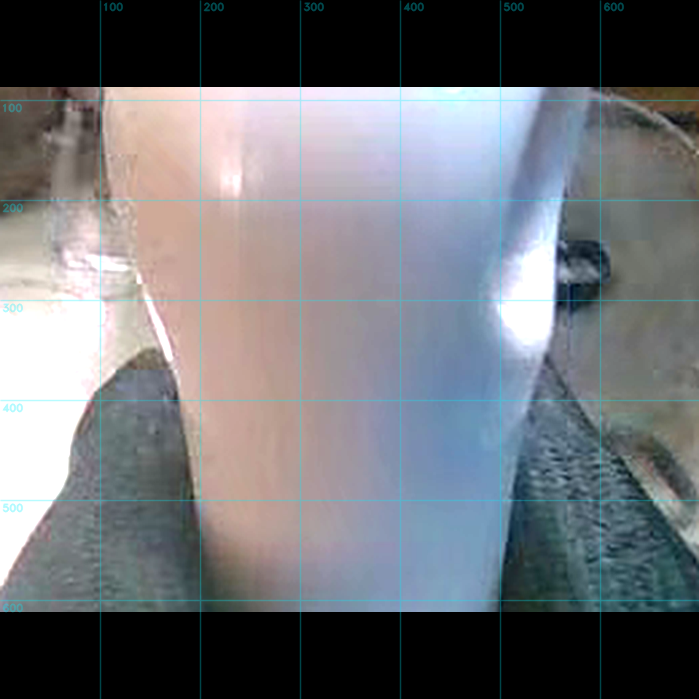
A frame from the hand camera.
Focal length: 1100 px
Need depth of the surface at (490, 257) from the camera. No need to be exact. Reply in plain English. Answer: Somewhere near 2 inches.
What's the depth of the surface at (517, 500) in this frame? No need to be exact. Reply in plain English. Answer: About 3 inches from the camera.
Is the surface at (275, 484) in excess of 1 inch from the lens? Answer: Yes.
